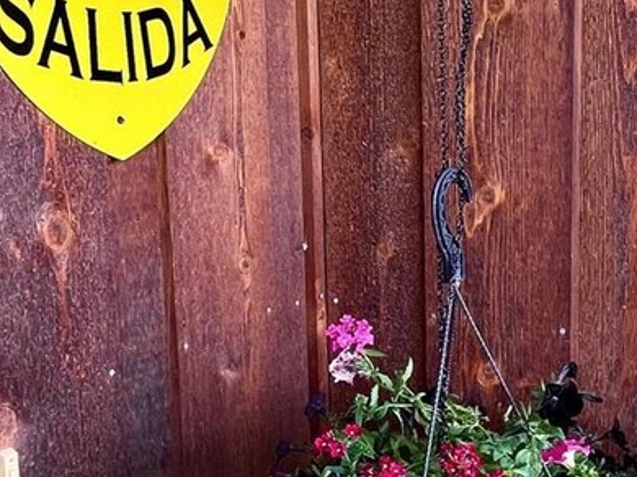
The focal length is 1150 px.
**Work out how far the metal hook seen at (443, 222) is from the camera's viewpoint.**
114.1 cm, roughly.

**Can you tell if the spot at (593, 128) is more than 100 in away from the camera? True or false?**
false

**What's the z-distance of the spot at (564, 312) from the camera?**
Around 133.4 cm.

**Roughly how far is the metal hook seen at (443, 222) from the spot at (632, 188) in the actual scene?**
The distance is about 26.2 cm.

